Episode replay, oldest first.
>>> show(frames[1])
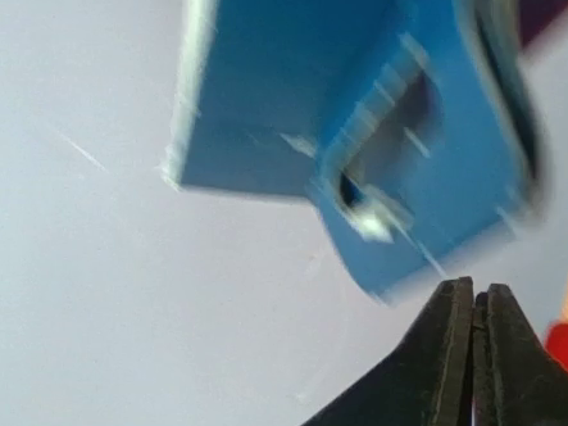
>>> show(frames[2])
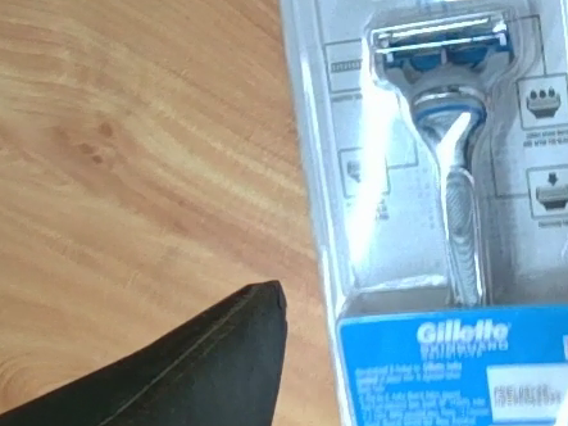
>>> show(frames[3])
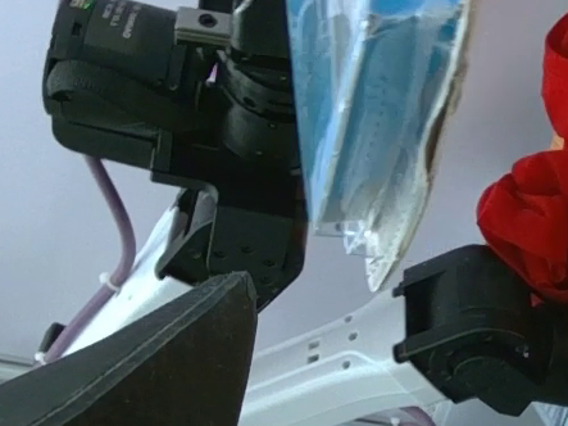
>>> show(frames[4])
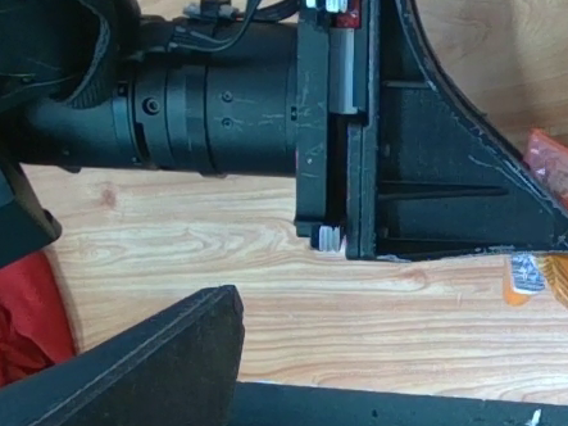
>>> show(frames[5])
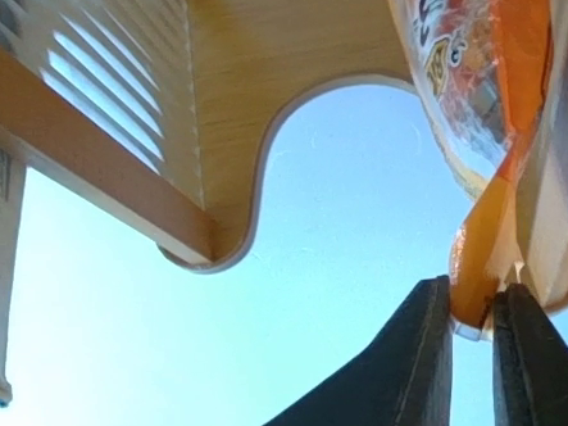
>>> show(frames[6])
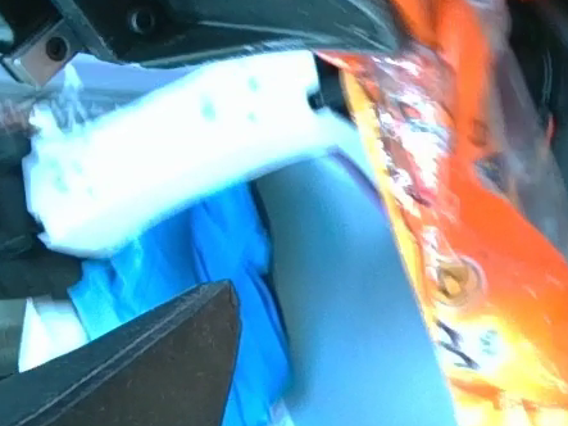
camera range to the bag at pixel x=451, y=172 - 6.9 inches
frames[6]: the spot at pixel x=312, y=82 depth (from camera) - 16.4 inches
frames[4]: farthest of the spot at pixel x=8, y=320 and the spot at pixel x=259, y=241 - the spot at pixel x=8, y=320
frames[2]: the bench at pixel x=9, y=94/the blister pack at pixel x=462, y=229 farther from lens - the bench
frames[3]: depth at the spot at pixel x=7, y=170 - 30.8 inches
